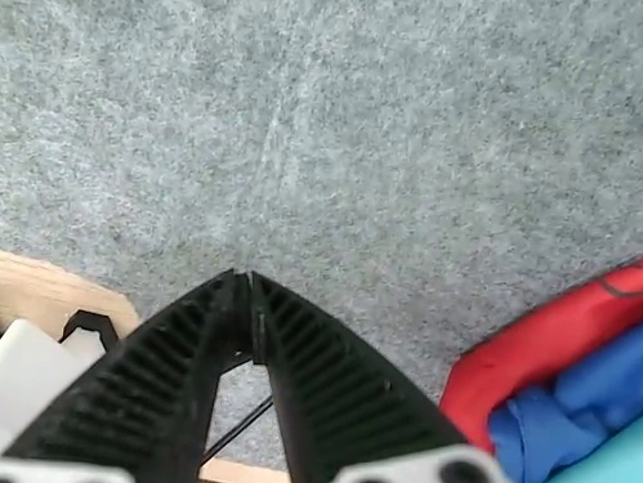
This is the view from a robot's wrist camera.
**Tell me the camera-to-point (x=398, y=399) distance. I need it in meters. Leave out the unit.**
0.096

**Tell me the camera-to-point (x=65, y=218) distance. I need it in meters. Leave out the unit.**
0.224

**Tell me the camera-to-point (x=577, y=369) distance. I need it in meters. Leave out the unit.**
0.225

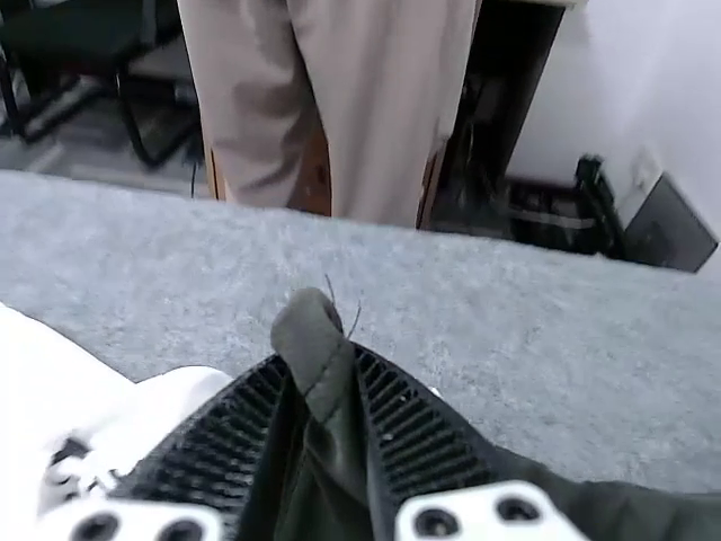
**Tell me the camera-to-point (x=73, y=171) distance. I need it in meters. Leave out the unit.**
1.637

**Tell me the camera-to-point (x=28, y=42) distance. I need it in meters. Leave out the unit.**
1.337

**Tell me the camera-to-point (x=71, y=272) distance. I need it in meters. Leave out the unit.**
0.388

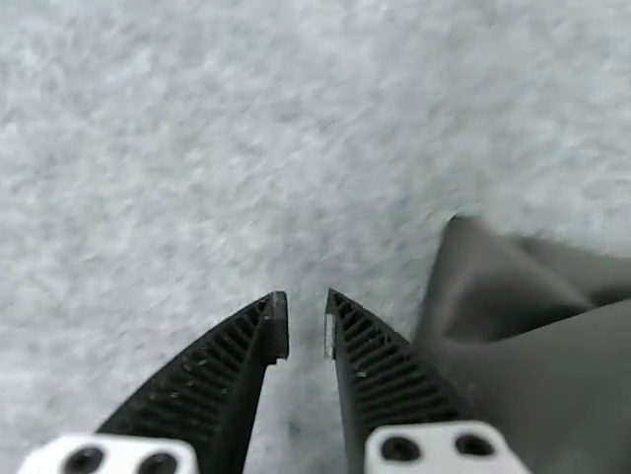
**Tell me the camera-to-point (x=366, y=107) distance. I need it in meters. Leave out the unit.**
0.155

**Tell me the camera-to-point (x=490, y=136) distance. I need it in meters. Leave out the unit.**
0.157

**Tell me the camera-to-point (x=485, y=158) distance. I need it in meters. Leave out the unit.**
0.157

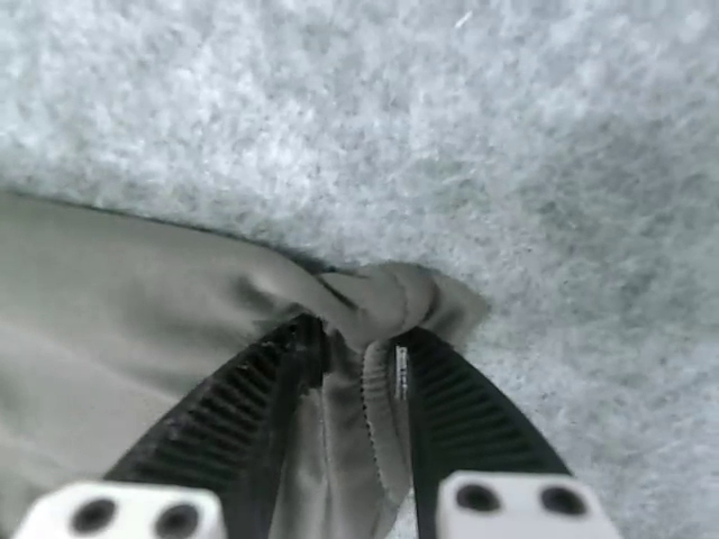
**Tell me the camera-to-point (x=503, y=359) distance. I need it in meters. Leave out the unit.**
0.121

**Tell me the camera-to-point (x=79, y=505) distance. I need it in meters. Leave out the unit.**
0.074

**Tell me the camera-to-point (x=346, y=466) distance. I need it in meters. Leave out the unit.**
0.138

